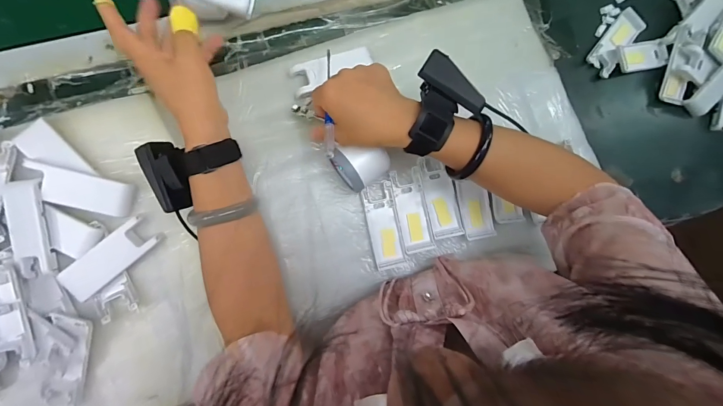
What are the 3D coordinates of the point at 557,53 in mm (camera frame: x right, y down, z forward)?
(270, -206, 459)

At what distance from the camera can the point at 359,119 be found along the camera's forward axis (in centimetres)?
32.6

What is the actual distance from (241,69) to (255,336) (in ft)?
1.016

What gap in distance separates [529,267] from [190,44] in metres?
0.389

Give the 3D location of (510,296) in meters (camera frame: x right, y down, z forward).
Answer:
(0.134, 0.085, 0.301)

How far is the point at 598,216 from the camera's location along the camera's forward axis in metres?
0.297

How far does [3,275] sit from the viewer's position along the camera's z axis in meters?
0.331

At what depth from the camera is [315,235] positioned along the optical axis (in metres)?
0.417

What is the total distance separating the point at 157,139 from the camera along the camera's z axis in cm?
39.7

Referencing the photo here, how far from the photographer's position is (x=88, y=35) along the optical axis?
0.387 metres

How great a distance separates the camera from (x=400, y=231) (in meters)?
0.421

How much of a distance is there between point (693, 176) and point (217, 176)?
25.85 inches

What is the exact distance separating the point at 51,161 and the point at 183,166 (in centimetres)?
16.1

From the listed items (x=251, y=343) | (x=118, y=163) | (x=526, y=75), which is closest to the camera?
(x=251, y=343)

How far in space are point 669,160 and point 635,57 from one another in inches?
6.26

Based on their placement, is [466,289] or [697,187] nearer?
[466,289]

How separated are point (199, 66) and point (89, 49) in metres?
0.193

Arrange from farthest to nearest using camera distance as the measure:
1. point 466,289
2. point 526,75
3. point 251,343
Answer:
point 526,75 > point 466,289 > point 251,343

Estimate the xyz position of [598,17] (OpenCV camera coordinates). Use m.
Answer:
(0.345, -0.271, 0.485)

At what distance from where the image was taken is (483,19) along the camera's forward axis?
44.1 centimetres

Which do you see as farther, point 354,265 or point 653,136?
point 653,136

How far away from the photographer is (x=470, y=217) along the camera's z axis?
429 millimetres
